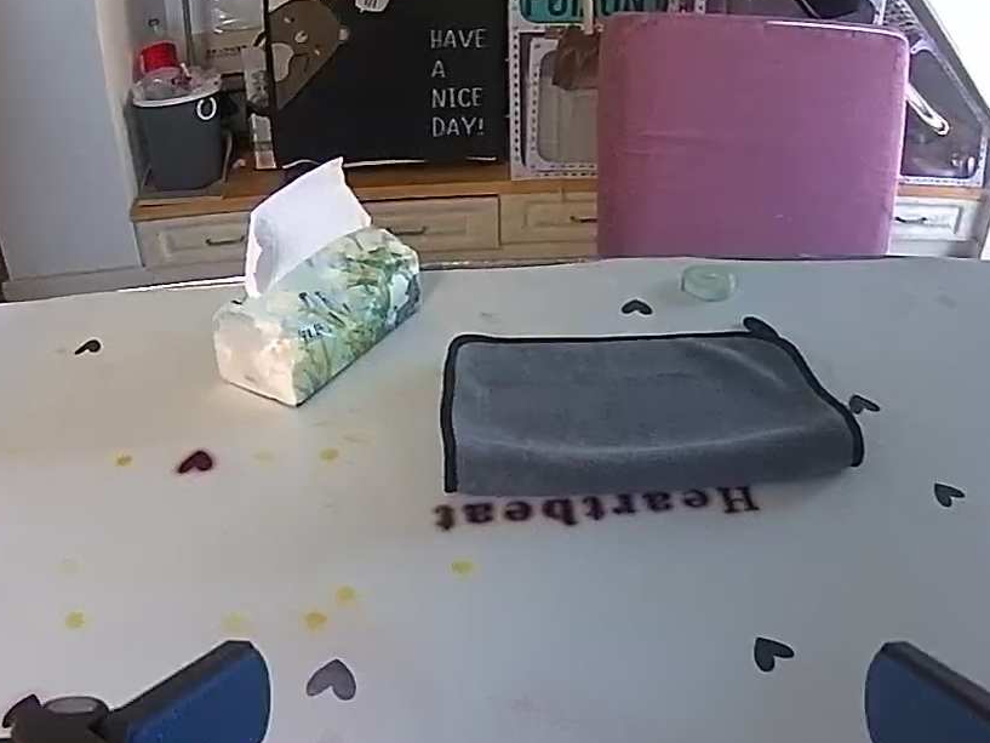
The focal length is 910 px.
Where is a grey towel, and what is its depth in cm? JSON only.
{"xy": [539, 416], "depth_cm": 66.4}
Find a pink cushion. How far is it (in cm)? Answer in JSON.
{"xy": [740, 132], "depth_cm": 198.1}
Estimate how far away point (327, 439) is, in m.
0.658
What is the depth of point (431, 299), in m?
0.816
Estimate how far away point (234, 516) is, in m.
0.589
